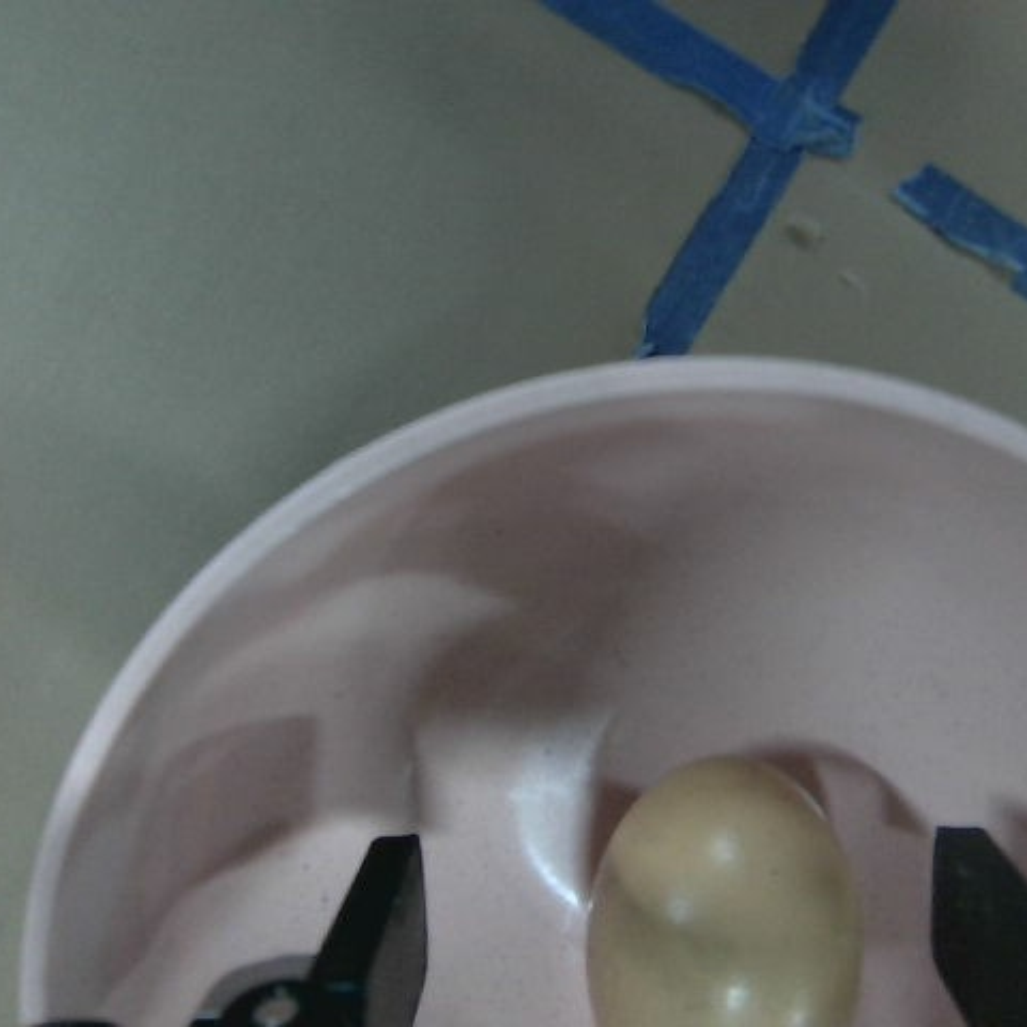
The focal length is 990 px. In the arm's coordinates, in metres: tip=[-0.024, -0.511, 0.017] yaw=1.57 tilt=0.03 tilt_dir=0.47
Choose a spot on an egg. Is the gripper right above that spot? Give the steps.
Egg: at (726, 918)
Where the gripper would land: (673, 872)
Offset right in the picture ≈ 0.007 m
Offset up in the picture ≈ 0.001 m
Picture right, in the arm's axes = (cos(yaw), sin(yaw)) = (cos(1.57), sin(1.57)) = (0.001, 1.000)
Picture up, in the arm's axes = (-sin(yaw), cos(yaw)) = (-1.000, 0.001)
Move = offset right × picture right + offset up × picture up = 0.007 × (0.001, 1.000) + 0.001 × (-1.000, 0.001) = (-0.001, 0.007) m
New position = tip + move = (-0.024, -0.511) + (-0.001, 0.007) = (-0.025, -0.504) m
Distance to move = √((-0.001)² + 0.007²) = 0.007 m
Lined up (within 0.02 m)? 0.007 < 0.02, so yes
